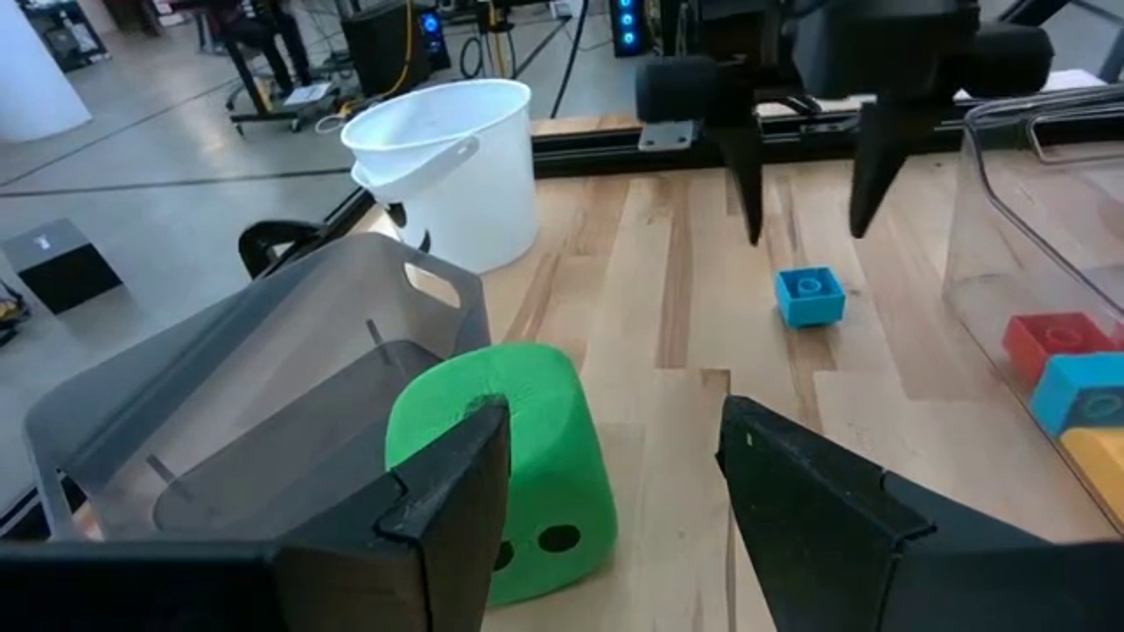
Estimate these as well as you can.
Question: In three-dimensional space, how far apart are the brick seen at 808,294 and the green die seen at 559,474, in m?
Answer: Straight line: 0.211 m.

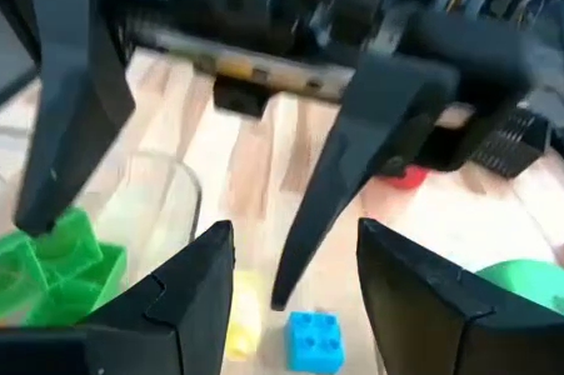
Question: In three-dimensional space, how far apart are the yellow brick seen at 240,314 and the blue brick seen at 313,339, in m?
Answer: Straight line: 0.055 m.

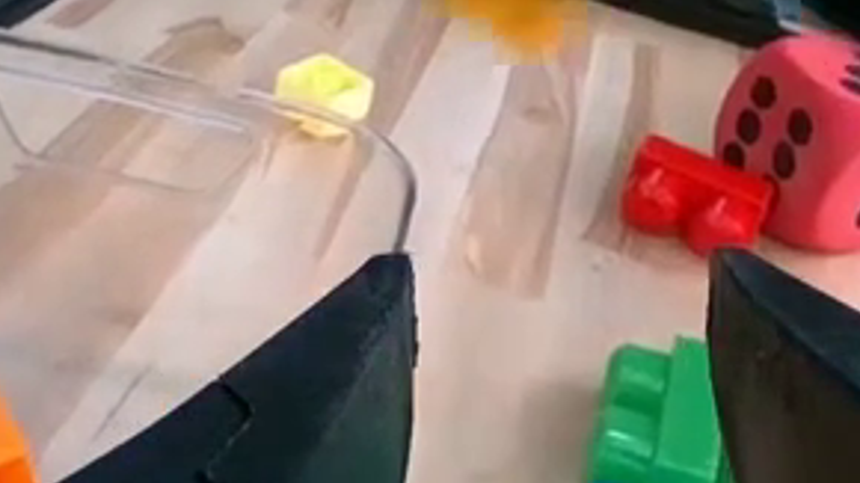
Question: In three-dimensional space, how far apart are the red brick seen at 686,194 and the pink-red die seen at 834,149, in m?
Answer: Straight line: 0.067 m.

